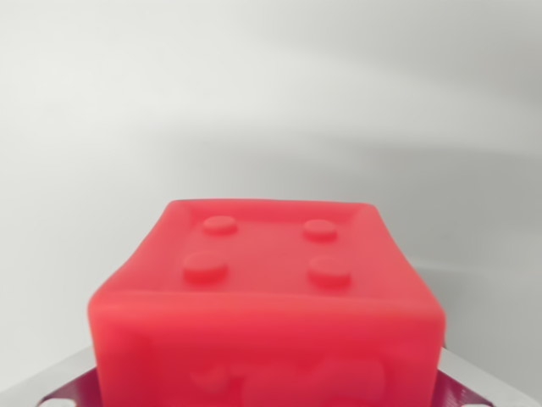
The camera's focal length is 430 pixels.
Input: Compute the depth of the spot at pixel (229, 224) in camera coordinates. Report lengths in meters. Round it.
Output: roughly 0.09 m
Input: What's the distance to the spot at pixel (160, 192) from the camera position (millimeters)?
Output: roughly 215 mm
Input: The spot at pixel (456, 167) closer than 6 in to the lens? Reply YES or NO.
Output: NO
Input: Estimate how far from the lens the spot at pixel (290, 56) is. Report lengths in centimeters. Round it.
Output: roughly 20 cm
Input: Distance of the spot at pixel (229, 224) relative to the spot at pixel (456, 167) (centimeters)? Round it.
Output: roughly 16 cm
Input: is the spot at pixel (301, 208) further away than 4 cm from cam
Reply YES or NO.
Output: YES
